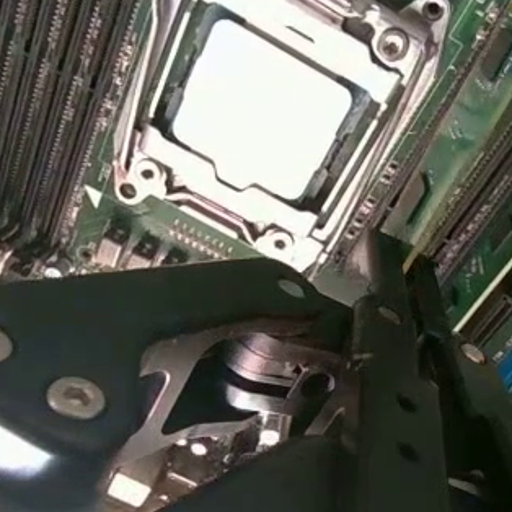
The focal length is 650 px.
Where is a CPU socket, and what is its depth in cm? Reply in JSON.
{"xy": [279, 87], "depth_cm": 18.0}
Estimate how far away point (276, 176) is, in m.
0.195
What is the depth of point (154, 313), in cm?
9.4
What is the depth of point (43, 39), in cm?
18.5
